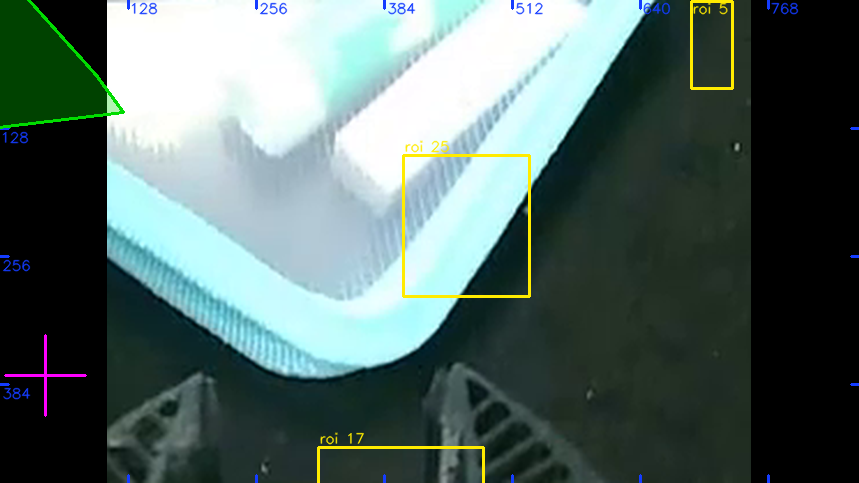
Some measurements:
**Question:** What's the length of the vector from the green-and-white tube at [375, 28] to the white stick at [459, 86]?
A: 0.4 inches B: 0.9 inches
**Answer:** B: 0.9 inches

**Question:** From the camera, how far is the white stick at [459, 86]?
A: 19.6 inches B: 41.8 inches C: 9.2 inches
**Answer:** C: 9.2 inches

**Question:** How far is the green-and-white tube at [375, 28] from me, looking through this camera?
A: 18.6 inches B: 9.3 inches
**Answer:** B: 9.3 inches

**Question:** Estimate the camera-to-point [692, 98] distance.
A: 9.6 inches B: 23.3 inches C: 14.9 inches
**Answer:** A: 9.6 inches

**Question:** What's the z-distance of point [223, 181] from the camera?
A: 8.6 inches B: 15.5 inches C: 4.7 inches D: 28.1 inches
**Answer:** A: 8.6 inches

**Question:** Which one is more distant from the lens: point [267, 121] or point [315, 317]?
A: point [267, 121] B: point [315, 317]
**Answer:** A: point [267, 121]

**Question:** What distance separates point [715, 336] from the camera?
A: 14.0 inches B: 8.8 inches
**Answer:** B: 8.8 inches

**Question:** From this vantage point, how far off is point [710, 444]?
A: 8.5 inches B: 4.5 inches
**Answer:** A: 8.5 inches

